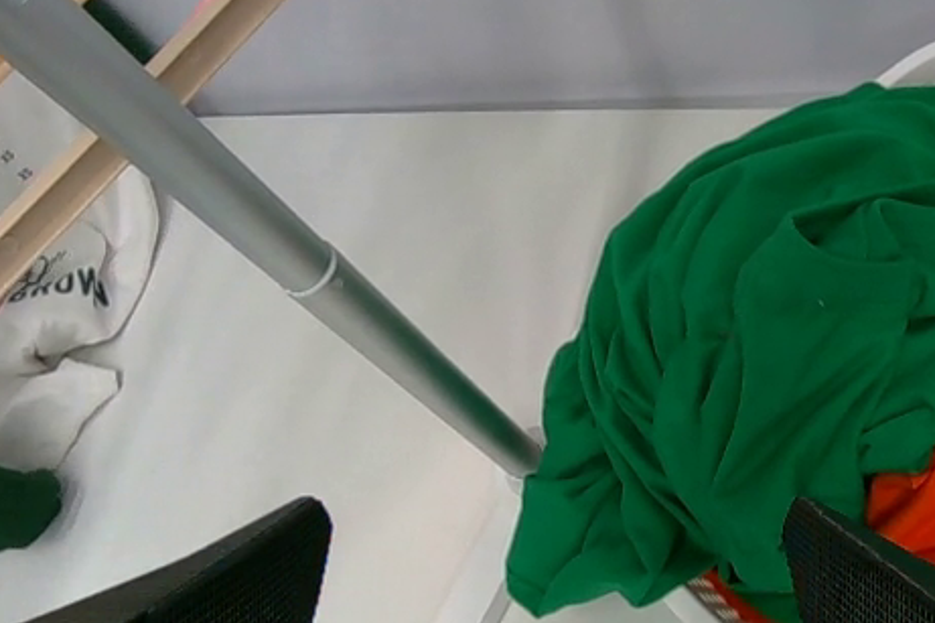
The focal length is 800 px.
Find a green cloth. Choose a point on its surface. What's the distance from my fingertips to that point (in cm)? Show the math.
Where the fingertips would meet: at (558, 507), depth: about 14.9 cm
Green cloth: at (779, 345), depth: about 31.7 cm
Forward = object depth - fingertip depth = 31.7 - 14.9 = 16.8 cm
Right of the fingertips: about 8.7 cm
Down from the fingertips: about -4.6 cm
Total distance = sqrt(forward^2 + right^2 + down^2) = sqrt(16.8^2 + 8.7^2 + (-4.6)^2) = 19.5 cm
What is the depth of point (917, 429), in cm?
32.2
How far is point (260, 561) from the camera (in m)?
0.118
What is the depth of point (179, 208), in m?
0.709
